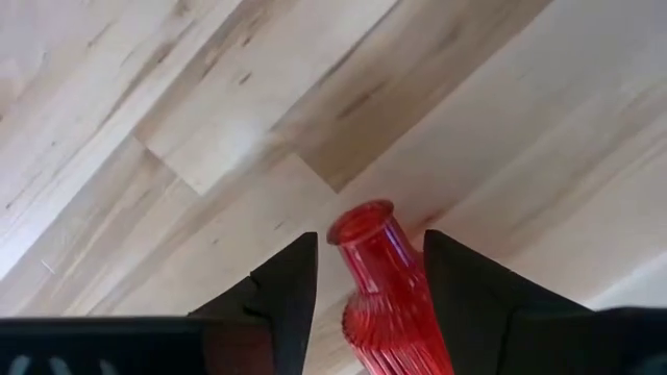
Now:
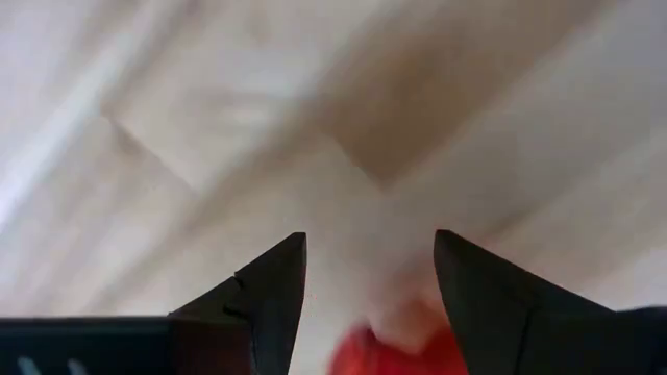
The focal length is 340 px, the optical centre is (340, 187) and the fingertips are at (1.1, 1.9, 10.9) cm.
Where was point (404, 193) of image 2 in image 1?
[354, 191]
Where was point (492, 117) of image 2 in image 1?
[424, 128]
